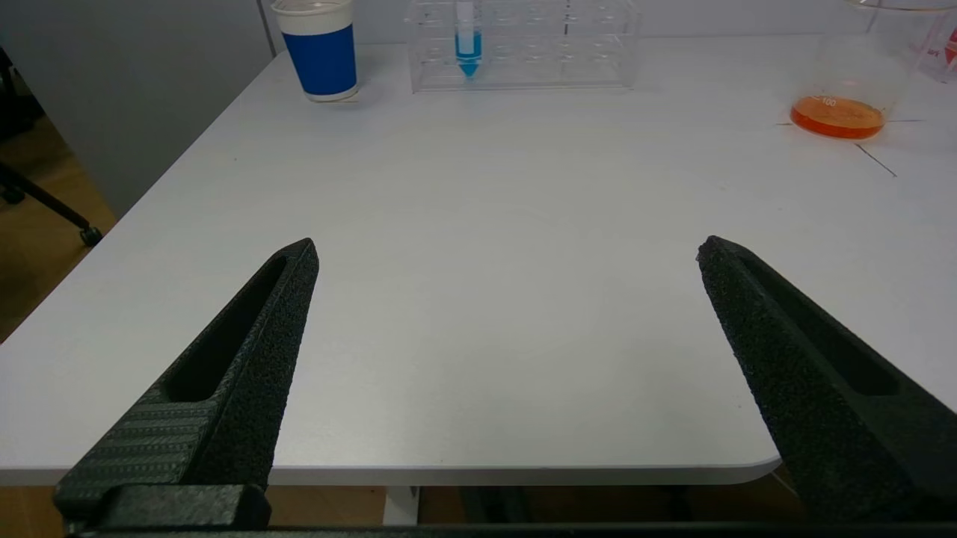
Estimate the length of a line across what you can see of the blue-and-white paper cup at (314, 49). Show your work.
Actual size ≈ 6.6 cm
Edge pixels: (289, 51), (353, 47)
Size in the image = sqrt((353 - 289)^2 + (51 - 47)^2) = 64 px
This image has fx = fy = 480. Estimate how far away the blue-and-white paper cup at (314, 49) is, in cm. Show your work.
Depth = focal length * actual size / size in the image = 480 * 6.6 / 64 = 49.5 cm
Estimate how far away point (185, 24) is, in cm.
70.3
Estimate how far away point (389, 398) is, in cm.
24.8
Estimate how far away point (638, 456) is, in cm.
21.8
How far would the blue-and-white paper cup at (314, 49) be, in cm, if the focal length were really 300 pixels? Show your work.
Depth = focal length * actual size / size in the image = 300 * 6.6 / 64 = 30.9 cm
